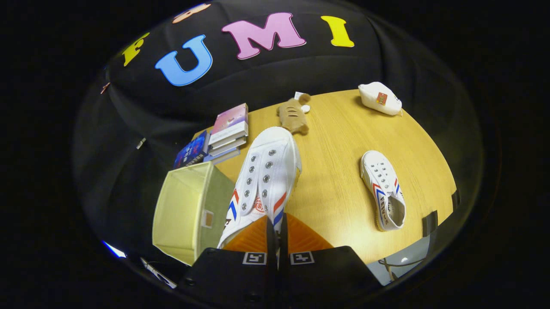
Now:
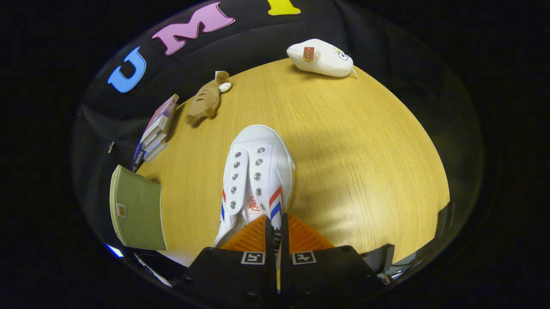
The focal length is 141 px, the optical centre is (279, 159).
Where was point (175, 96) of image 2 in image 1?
[245, 105]
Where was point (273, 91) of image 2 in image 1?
[353, 120]
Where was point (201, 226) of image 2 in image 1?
[319, 222]
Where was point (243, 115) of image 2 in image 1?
[338, 136]
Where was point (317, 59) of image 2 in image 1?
[384, 103]
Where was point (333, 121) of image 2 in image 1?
[398, 146]
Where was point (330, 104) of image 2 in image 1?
[393, 135]
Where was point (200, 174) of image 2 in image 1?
[310, 178]
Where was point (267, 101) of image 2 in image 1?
[353, 128]
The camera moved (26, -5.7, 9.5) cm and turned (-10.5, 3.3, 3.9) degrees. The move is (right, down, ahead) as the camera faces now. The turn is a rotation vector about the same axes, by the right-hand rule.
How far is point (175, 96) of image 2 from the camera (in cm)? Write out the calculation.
Match in image 1: (245, 105)
Lens distortion: too large to triangulate
Depth by eye: about 46.0 cm
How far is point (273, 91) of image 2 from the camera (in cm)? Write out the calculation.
Match in image 1: (353, 120)
Lens distortion: too large to triangulate
Depth by eye: about 34.7 cm
